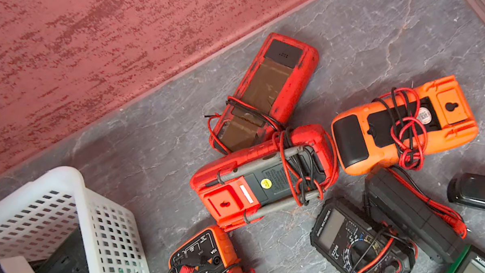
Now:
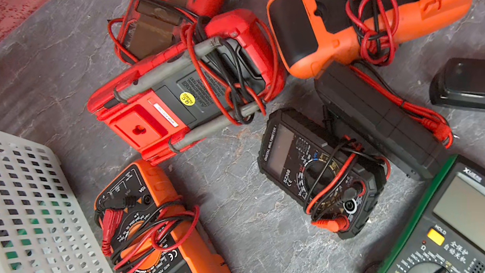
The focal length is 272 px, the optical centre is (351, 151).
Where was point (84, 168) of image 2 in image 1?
[155, 227]
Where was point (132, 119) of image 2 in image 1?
[222, 195]
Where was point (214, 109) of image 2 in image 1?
[285, 193]
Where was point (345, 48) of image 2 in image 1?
[388, 158]
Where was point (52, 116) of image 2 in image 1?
[136, 181]
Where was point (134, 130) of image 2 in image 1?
[221, 204]
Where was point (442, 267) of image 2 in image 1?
out of view
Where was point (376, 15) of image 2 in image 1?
[411, 137]
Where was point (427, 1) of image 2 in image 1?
[447, 131]
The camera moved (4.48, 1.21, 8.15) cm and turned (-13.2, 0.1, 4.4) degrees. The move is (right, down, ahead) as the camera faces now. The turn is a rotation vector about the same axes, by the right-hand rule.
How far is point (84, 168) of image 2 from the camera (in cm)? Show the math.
Match in image 1: (155, 227)
Lens distortion: small, but non-square pixels can throw off triangulation
Depth ≈ 33.5 cm
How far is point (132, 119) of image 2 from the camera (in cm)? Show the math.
Match in image 1: (222, 195)
Lens distortion: small
With the camera's turn undone = (222, 195) rotated by (13.2, -0.1, -4.4) degrees = (225, 142)
Parallax in x = 225 − 132 = 93 px
Pixels from centre = 225 − 351 = -126 px
Depth = (focal length × move right − pixels from centre × move ahead) ÷ parallax = (272 × 4.48 − (-126) × 8.15) ÷ 93 = (1218.56 − (-1026.9)) ÷ 93 = 2245.46 ÷ 93 = 24.1 cm
